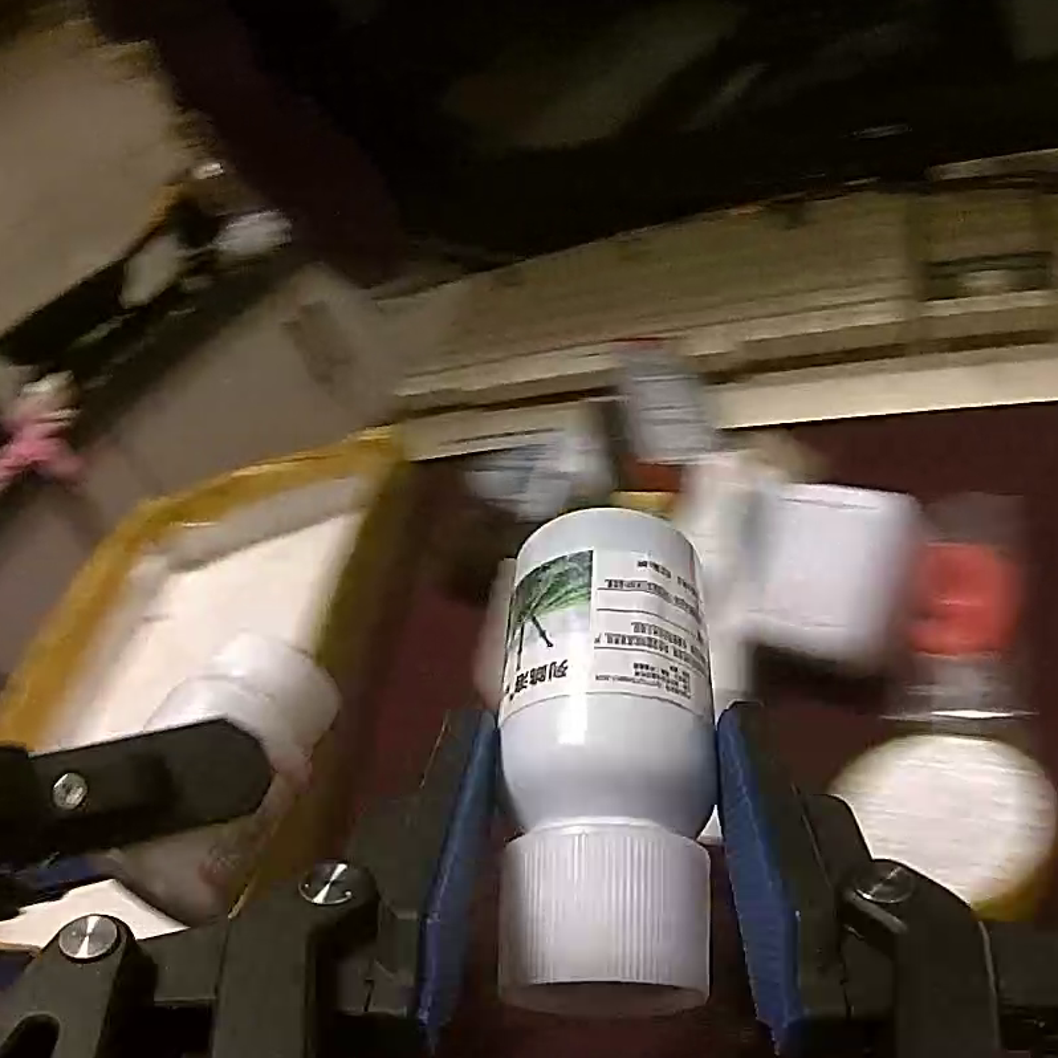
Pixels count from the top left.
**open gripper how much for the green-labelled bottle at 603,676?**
0.031 metres

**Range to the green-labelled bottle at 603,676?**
0.118 metres

